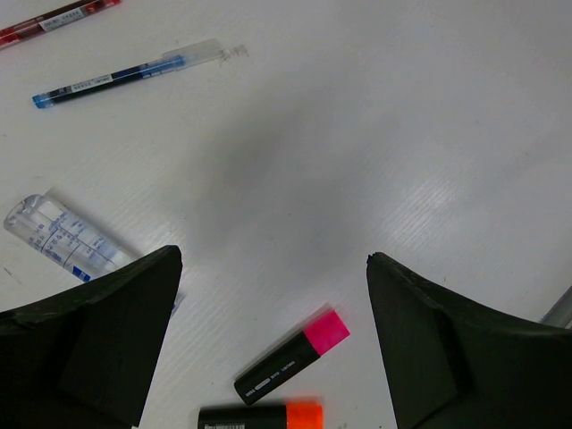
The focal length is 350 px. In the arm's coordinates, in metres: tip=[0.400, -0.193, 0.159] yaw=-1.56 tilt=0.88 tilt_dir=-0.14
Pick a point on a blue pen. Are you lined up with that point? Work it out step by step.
Blue pen: pixel (206, 51)
Where the gripper would land if lowered straight down: (248, 235)
Error right in the image ≈ -0.034 m
Error up in the image ≈ 0.146 m
Image right, in the arm's axes = (cos(yaw), sin(yaw)) = (cos(-1.56), sin(-1.56)) = (0.011, -1.000)
Image up, in the arm's axes = (-sin(yaw), cos(yaw)) = (1.000, 0.011)
Move = error right × image right + error up × image up = -0.034 × (0.011, -1.000) + 0.146 × (1.000, 0.011) = (0.146, 0.036) m
Target = tip + move = (0.400, -0.193) + (0.146, 0.036) = (0.546, -0.157) m
Distance to move = √(0.146² + 0.036²) = 0.150 m
Lined up (within 0.02 m)? 0.150 ≥ 0.02, so no
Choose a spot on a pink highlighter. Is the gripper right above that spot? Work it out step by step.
Pink highlighter: pixel (320, 335)
Where the gripper would land if lowered straight down: (248, 235)
Error right in the image ≈ 0.059 m
Error up in the image ≈ -0.084 m
Image right, in the arm's axes = (cos(yaw), sin(yaw)) = (cos(-1.56), sin(-1.56)) = (0.011, -1.000)
Image up, in the arm's axes = (-sin(yaw), cos(yaw)) = (1.000, 0.011)
Move = error right × image right + error up × image up = 0.059 × (0.011, -1.000) + (-0.084) × (1.000, 0.011) = (-0.083, -0.060) m
Target = tip + move = (0.400, -0.193) + (-0.083, -0.060) = (0.317, -0.253) m
Distance to move = √((-0.083)² + (-0.060)²) = 0.102 m
Lined up (within 0.02 m)? 0.102 ≥ 0.02, so no
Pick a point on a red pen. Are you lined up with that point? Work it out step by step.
Red pen: pixel (74, 12)
Where the gripper would land if lowered straight down: (248, 235)
Error right in the image ≈ -0.128 m
Error up in the image ≈ 0.164 m
Image right, in the arm's axes = (cos(yaw), sin(yaw)) = (cos(-1.56), sin(-1.56)) = (0.011, -1.000)
Image up, in the arm's axes = (-sin(yaw), cos(yaw)) = (1.000, 0.011)
Move = error right × image right + error up × image up = -0.128 × (0.011, -1.000) + 0.164 × (1.000, 0.011) = (0.163, 0.130) m
Target = tip + move = (0.400, -0.193) + (0.163, 0.130) = (0.563, -0.063) m
Distance to move = √(0.163² + 0.130²) = 0.208 m
Lined up (within 0.02 m)? 0.208 ≥ 0.02, so no
